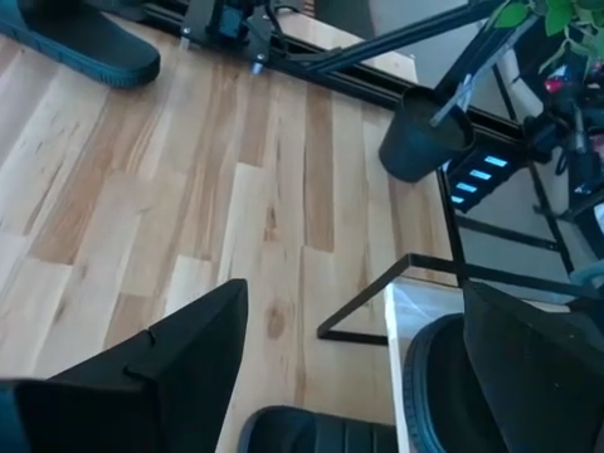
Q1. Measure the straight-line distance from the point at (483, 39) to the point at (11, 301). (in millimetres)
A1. 626

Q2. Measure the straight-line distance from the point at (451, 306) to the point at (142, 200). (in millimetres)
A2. 330

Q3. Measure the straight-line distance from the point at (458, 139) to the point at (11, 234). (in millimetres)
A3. 536

